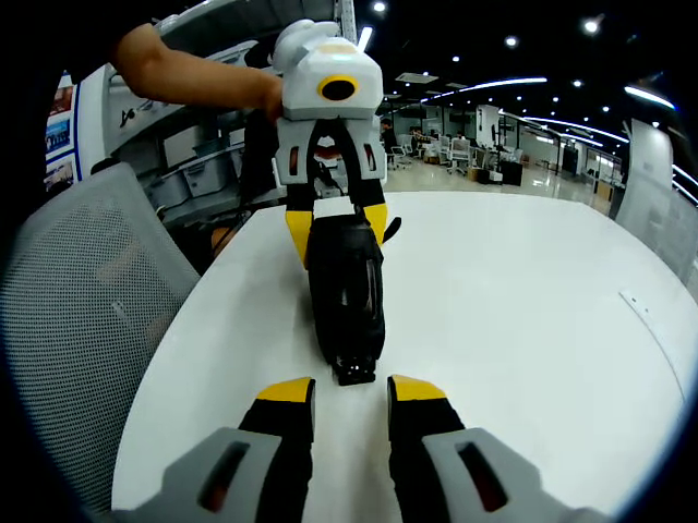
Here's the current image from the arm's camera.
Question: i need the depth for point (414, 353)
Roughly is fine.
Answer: 0.16 meters.

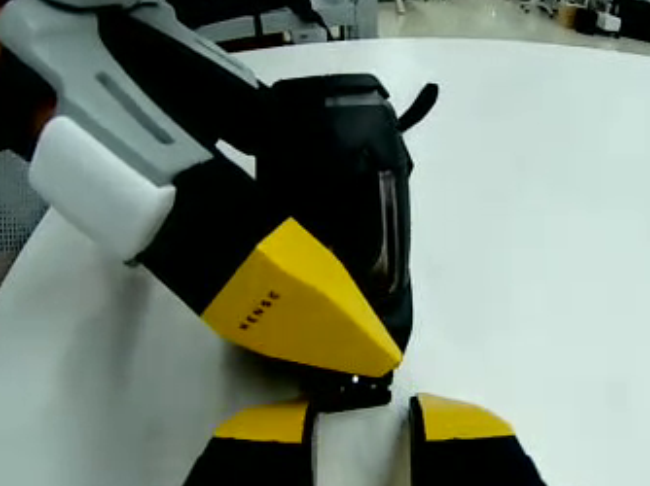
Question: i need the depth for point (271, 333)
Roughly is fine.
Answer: 0.09 meters.

